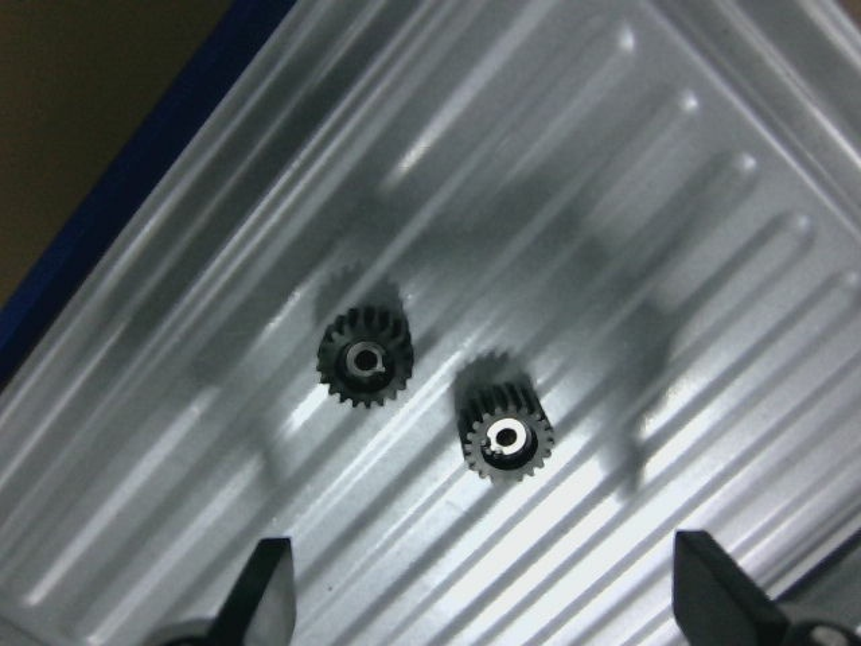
Q1. Please tell me how far I should go up or down in the gripper frame to center on the small dark bearing gear at (366, 349).
[a] 0.054 m down [b] 0.054 m up
A1. [b]

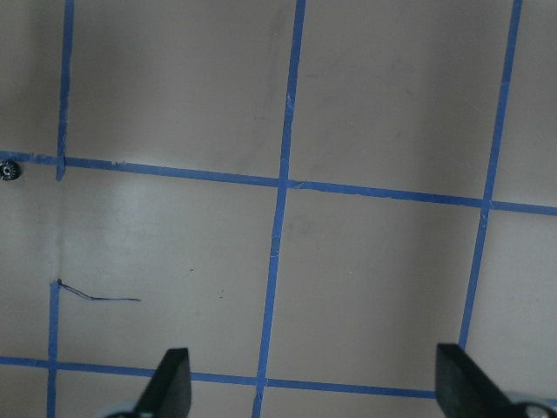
Q2. Please tell me how far I should go up or down in the gripper frame to center on the small black toothed bearing gear.
[a] 0.069 m down [b] 0.069 m up
A2. [b]

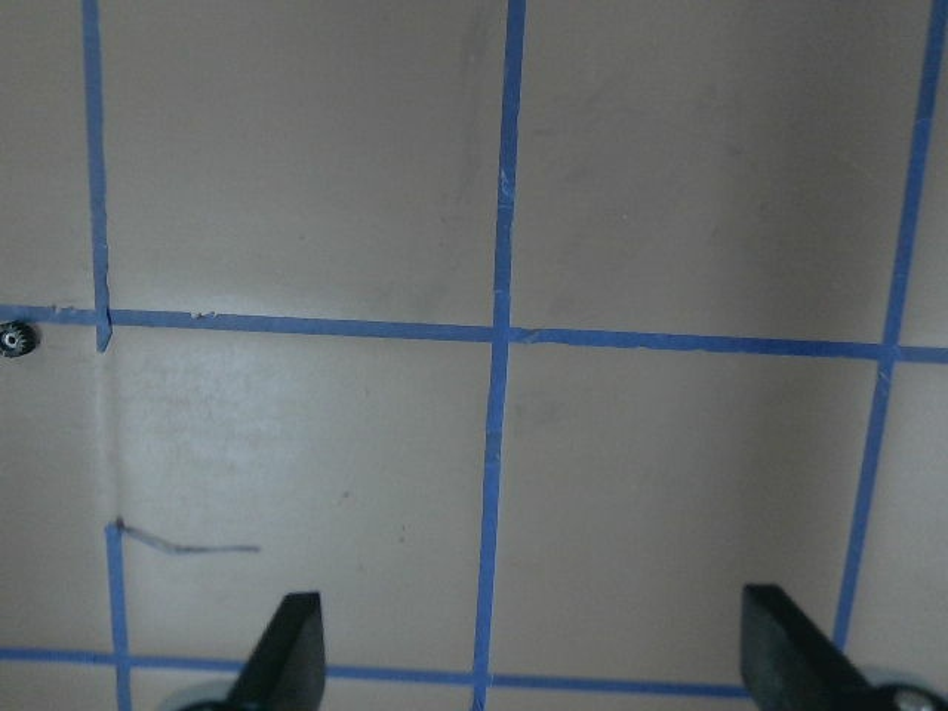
Q3. Please tell me how far I should go up or down in the gripper frame to center on the small black toothed bearing gear.
[a] 0.038 m down [b] 0.038 m up
A3. [b]

